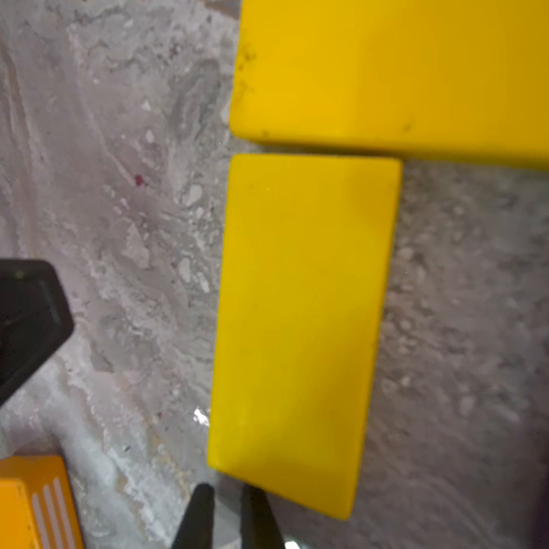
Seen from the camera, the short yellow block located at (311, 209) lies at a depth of 0.07 meters.
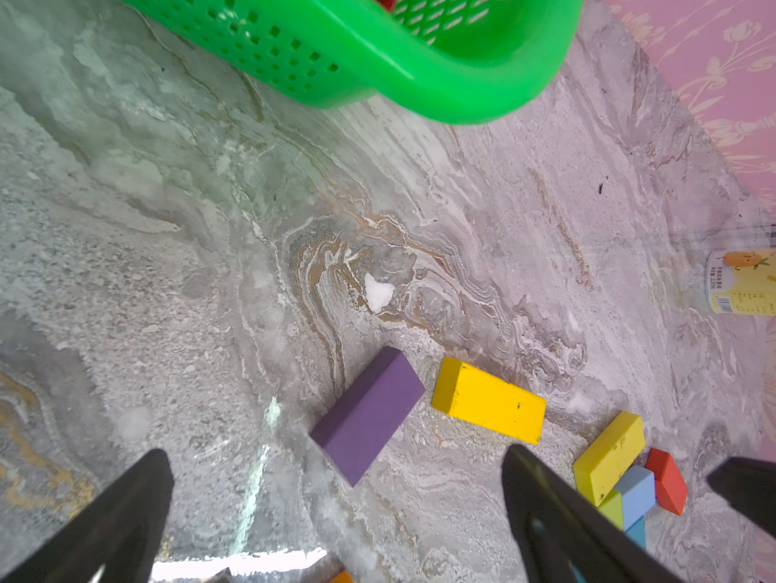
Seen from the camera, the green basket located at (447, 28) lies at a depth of 0.15 meters.
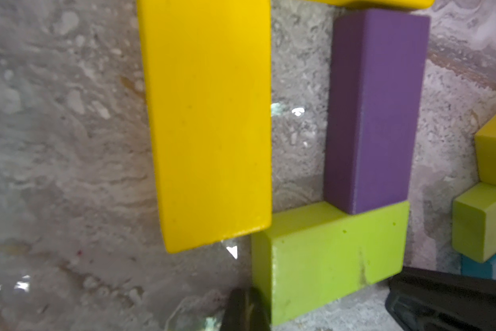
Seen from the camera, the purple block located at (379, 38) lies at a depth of 0.08 meters.
